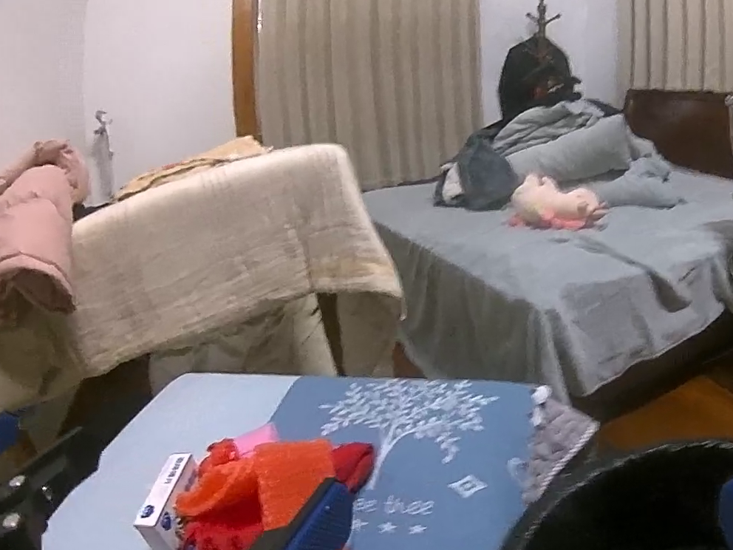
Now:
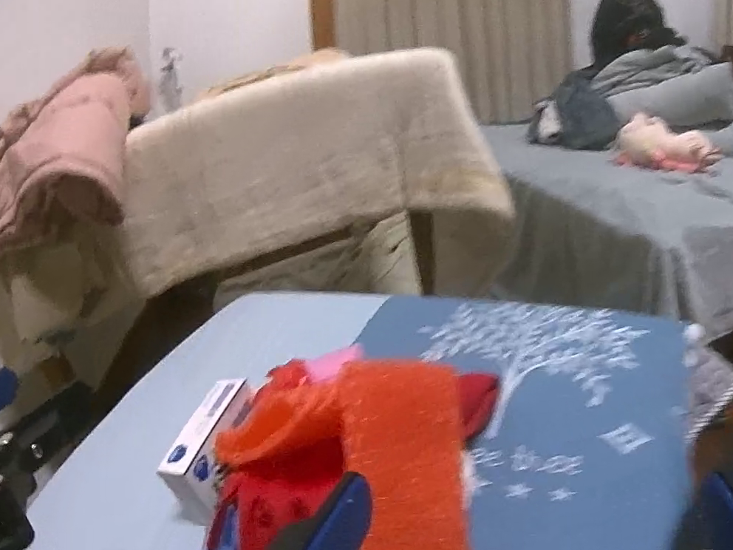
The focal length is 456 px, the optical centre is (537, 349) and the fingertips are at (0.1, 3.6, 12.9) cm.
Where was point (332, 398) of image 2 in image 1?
[250, 468]
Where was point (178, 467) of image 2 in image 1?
[149, 521]
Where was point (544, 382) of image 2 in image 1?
[411, 445]
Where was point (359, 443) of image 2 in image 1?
[269, 498]
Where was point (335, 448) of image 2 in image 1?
[255, 501]
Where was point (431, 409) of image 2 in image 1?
[314, 473]
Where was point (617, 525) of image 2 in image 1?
[455, 549]
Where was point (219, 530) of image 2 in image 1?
out of view
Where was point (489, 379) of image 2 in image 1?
[366, 447]
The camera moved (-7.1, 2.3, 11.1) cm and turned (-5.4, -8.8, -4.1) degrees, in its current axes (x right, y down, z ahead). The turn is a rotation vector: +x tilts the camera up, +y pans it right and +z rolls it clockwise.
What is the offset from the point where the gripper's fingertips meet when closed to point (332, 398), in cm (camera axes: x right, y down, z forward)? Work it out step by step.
Same point in image 1: (250, 468)
Lens distortion: too large to triangulate
Estimated depth: about 20.5 cm
Right of the camera: about -9.9 cm
Down from the camera: about 2.4 cm
From the fingertips = (right, down, depth) - fingertips = (-9.9, 2.4, 20.5) - (0.1, 3.6, 12.9) = (-10.0, -1.2, 7.6) cm
Would the fingertips close on that exact spot? no
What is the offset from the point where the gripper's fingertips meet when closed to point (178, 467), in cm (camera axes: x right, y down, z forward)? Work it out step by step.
Same point in image 1: (149, 521)
Lens distortion: too large to triangulate
Estimated depth: about 22.0 cm
Right of the camera: about -23.3 cm
Down from the camera: about 7.7 cm
From the fingertips = (right, down, depth) - fingertips = (-23.3, 7.7, 22.0) - (0.1, 3.6, 12.9) = (-23.4, 4.1, 9.1) cm
Would the fingertips close on that exact spot? no
